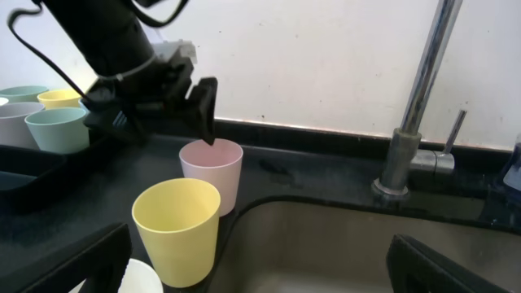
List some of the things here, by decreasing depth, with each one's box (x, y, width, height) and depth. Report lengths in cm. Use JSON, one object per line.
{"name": "light green cup", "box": [0, 85, 48, 18], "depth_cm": 52.8}
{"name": "yellow cup", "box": [37, 89, 44, 21], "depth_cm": 51.1}
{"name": "clear bottle", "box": [498, 133, 23, 70], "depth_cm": 40.9}
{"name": "light green cup", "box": [25, 107, 65, 47], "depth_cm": 38.1}
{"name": "metal sink", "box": [208, 202, 313, 91], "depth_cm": 38.0}
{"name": "metal faucet", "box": [372, 0, 94, 200], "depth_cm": 37.1}
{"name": "pink cup", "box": [179, 138, 64, 78], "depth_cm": 36.4}
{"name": "black tray", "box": [0, 131, 123, 82], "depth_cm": 32.5}
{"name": "yellow cup", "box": [132, 178, 89, 109], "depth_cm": 27.7}

